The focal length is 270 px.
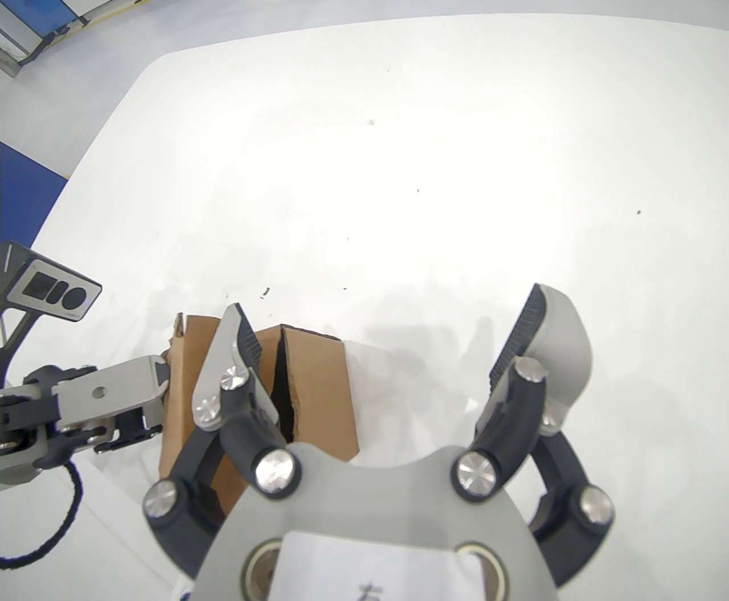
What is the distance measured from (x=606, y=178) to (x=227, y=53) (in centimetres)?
54.9

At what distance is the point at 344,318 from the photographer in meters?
0.224

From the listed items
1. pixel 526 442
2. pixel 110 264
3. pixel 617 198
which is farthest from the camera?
pixel 110 264

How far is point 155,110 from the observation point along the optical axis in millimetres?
404

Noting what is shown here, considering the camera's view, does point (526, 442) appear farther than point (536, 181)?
No

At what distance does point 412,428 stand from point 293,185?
25.3 cm

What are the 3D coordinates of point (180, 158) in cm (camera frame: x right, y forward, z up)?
(-26.0, 34.5, 17.8)

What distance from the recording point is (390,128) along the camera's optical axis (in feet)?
0.913

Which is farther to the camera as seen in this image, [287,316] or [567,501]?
[287,316]

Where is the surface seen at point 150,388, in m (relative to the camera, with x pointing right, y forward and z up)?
(-0.105, 0.120, -0.045)

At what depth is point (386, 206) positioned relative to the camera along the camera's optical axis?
0.250 meters

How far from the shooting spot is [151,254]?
299 millimetres

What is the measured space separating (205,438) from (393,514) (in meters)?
0.057

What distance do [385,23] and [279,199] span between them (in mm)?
281

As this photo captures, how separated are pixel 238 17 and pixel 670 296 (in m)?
2.855

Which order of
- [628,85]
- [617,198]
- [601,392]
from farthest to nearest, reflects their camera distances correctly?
[628,85]
[617,198]
[601,392]

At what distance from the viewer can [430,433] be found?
185mm

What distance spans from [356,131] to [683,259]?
0.979 feet

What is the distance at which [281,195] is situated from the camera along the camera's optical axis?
283 millimetres

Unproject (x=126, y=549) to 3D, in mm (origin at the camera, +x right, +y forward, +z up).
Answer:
(-208, 196, -214)

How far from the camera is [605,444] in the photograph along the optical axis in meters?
0.162

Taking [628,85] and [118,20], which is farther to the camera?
[118,20]

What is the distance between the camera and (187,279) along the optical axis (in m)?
0.275
